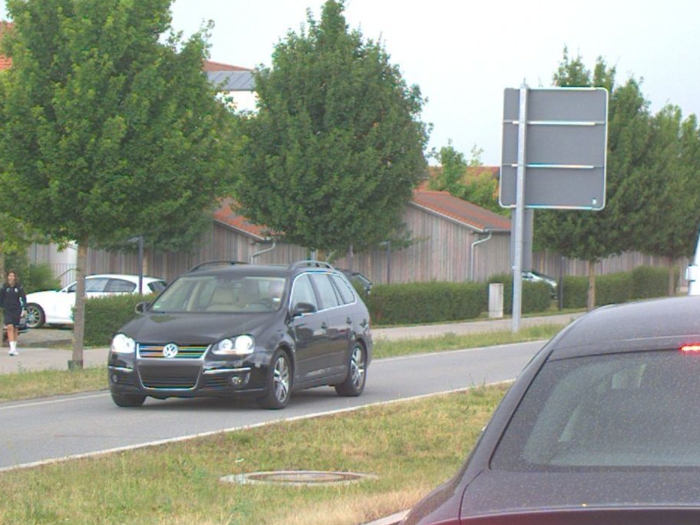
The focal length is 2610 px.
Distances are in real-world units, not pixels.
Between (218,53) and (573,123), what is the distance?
2308cm

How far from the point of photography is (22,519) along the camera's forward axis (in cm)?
1382

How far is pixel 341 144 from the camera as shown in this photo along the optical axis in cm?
5043

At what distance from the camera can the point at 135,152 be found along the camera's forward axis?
3896 centimetres

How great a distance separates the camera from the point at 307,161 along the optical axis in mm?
50917

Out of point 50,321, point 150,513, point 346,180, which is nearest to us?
point 150,513

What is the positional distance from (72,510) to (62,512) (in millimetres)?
395

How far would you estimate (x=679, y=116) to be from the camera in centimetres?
7431

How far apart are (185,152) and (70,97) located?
193 centimetres

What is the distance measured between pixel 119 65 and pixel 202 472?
22.4m

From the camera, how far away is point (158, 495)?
15.1 m

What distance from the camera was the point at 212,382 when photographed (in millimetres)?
25566

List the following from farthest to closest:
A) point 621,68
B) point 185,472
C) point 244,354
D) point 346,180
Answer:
point 621,68
point 346,180
point 244,354
point 185,472

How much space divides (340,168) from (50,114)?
11.9 meters

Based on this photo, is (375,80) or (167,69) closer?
(167,69)

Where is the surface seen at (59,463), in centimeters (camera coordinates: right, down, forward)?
(-212, 146, 1897)

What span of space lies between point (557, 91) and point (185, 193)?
22.9m

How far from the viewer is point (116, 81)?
3911 centimetres

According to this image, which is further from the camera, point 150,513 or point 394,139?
point 394,139

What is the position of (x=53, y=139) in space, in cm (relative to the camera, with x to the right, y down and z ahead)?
(-447, -185, 3929)

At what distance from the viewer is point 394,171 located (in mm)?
50884

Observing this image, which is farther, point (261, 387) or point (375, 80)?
point (375, 80)

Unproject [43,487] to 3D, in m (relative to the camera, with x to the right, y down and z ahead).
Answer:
(-1.88, 1.37, 15.98)
